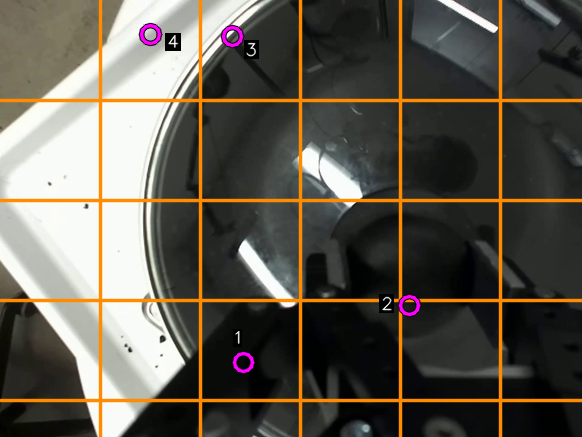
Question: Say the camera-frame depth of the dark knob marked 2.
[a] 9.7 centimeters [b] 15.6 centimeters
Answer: [b] 15.6 centimeters

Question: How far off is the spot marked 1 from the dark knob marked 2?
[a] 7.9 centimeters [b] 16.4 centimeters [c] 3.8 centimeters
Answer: [a] 7.9 centimeters

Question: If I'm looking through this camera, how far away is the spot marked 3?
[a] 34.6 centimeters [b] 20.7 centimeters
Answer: [b] 20.7 centimeters

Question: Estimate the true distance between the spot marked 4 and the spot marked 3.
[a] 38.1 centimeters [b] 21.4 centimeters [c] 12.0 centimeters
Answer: [c] 12.0 centimeters

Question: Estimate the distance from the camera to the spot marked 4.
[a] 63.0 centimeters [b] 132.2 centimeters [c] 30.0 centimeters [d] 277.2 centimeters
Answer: [c] 30.0 centimeters

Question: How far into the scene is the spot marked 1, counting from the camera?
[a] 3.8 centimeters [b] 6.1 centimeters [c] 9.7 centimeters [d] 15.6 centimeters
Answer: [c] 9.7 centimeters

